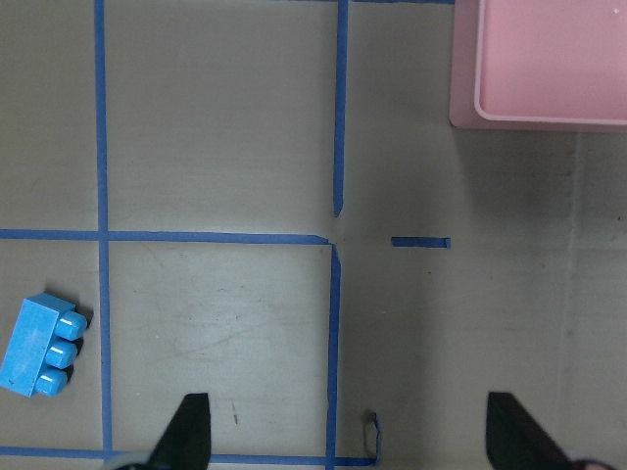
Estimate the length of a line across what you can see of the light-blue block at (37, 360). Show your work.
True size ≈ 10.0 cm
Edge pixels: (25, 396), (59, 300)
Size in pixels = √((59 - 25)² + (396 - 300)²) = 102 px
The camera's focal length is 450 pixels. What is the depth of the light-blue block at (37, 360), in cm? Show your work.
Distance = focal length · true size / size in pixels = 450 · 10.0 / 102 = 44.1 cm
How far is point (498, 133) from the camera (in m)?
0.45
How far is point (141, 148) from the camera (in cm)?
46.1
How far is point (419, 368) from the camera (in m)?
0.48
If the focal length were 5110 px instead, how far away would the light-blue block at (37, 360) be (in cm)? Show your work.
Distance = focal length · true size / size in pixels = 5110 · 10.0 / 102 = 501.0 cm
